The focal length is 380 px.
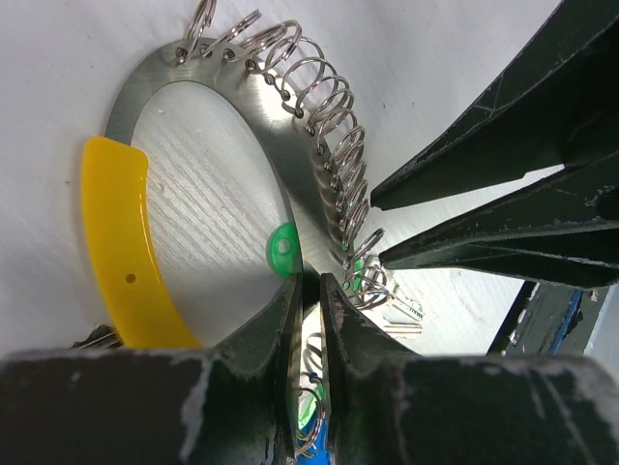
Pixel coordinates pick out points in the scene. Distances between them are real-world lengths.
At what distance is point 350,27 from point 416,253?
0.327ft

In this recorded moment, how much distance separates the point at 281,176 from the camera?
0.472 ft

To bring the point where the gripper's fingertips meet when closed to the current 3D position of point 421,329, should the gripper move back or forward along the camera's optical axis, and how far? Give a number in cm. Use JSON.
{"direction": "forward", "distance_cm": 5.2}

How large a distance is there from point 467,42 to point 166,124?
0.173 metres

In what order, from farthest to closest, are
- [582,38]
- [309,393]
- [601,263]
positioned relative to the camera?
[309,393] > [601,263] > [582,38]

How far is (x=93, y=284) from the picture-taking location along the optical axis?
11.0 cm

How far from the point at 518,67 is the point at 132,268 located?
128mm

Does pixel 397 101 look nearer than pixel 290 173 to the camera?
No

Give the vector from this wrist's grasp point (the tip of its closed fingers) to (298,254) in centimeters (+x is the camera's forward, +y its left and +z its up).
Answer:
(0.1, 0.4, 1.0)

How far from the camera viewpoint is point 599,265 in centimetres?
12.9

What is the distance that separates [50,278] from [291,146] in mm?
89

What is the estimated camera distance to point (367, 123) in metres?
0.168

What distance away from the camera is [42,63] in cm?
9.9

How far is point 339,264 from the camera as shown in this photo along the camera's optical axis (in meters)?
0.163

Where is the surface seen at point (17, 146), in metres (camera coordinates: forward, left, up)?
(0.097, 0.078, 0.022)

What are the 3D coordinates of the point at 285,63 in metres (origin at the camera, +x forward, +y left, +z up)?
(0.141, 0.011, 0.063)

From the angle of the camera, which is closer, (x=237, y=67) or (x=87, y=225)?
(x=87, y=225)

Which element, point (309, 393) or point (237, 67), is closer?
point (237, 67)

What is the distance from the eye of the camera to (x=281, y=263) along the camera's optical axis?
0.481ft

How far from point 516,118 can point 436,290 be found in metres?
0.115

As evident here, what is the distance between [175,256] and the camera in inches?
4.84

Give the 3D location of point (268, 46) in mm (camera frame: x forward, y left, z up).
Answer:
(137, 17, 68)

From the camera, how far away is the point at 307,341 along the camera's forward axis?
157 mm

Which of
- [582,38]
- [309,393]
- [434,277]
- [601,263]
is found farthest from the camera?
[434,277]

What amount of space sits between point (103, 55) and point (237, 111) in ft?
0.140

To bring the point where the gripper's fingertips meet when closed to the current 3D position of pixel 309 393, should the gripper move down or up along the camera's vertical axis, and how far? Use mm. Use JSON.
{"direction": "down", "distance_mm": 49}

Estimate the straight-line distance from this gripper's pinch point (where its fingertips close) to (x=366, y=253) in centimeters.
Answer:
3.5
